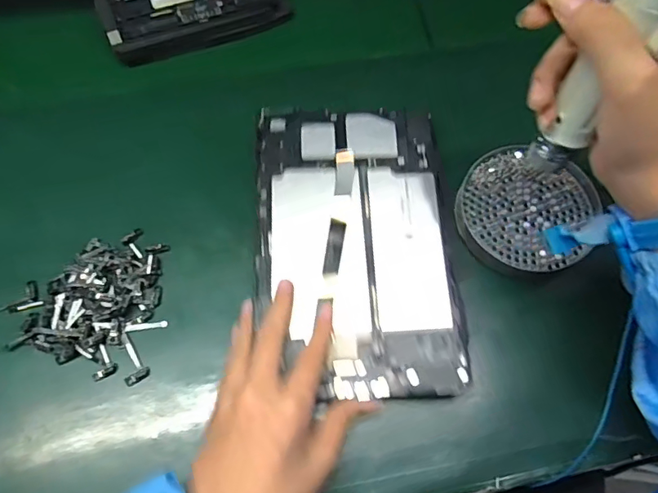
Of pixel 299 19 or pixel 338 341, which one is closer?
pixel 338 341

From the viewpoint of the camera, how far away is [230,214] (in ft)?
1.41

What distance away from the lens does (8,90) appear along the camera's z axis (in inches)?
18.58

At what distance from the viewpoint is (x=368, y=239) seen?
0.40 m

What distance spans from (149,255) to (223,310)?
0.08 m

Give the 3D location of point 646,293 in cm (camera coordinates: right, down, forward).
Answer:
(19.0, 2.8, 29.4)

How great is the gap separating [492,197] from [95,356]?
339 millimetres

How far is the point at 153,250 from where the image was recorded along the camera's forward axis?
0.41 m

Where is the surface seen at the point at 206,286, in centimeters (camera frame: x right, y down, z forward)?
(-9.7, 3.2, 40.4)

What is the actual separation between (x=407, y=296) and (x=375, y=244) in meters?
0.05

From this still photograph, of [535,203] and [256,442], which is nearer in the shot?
[256,442]

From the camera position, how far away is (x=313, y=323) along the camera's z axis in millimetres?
366

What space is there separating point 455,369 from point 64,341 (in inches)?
11.33

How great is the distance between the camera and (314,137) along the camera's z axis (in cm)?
43.3

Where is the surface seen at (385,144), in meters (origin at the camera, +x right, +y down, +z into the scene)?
(0.048, -0.085, 0.428)

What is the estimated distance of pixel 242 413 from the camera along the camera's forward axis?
0.997ft

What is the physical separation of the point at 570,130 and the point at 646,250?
0.284 feet

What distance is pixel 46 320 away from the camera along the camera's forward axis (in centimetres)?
38.8

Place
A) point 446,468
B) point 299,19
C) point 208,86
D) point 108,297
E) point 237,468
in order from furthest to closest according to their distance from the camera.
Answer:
point 299,19
point 208,86
point 108,297
point 446,468
point 237,468

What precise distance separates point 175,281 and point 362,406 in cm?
17.8

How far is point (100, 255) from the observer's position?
407mm

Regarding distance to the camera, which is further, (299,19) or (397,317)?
(299,19)

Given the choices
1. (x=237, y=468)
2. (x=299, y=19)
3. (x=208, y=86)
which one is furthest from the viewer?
(x=299, y=19)
